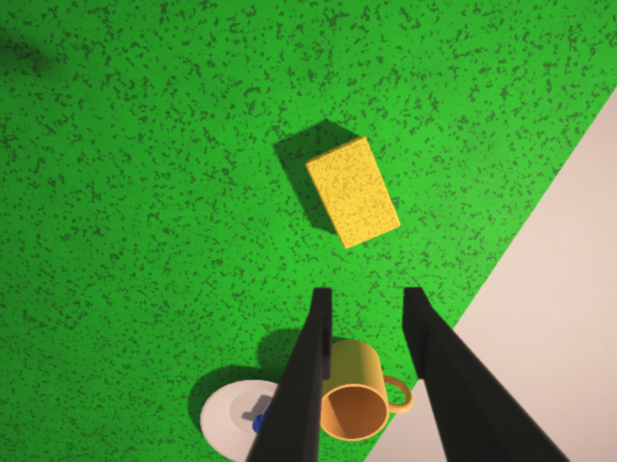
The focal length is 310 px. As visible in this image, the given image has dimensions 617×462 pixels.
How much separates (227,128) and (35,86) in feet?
0.636

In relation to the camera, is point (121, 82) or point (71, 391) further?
point (71, 391)

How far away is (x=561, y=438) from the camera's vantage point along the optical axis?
121.2cm

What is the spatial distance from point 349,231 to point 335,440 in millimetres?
344

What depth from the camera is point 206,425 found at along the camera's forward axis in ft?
1.467

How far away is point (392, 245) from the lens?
0.369 metres

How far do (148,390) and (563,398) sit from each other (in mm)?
1500

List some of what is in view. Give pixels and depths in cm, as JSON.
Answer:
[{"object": "sponge", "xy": [353, 192], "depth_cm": 31.5}, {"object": "plate", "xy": [235, 416], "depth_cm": 46.0}, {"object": "mug", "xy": [355, 402], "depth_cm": 41.0}]

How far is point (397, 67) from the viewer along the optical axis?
31.1 cm

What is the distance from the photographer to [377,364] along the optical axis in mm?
389

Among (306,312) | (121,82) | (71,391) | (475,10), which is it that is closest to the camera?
(475,10)

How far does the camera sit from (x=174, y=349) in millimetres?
437

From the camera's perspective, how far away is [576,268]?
38.92 inches

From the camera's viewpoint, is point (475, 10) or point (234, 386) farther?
point (234, 386)

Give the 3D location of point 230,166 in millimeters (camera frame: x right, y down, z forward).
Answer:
(-82, -71, 357)

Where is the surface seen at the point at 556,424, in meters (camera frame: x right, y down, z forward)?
(1.039, 0.809, 1.193)

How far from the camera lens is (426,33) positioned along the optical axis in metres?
0.300

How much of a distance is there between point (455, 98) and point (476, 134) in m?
0.045
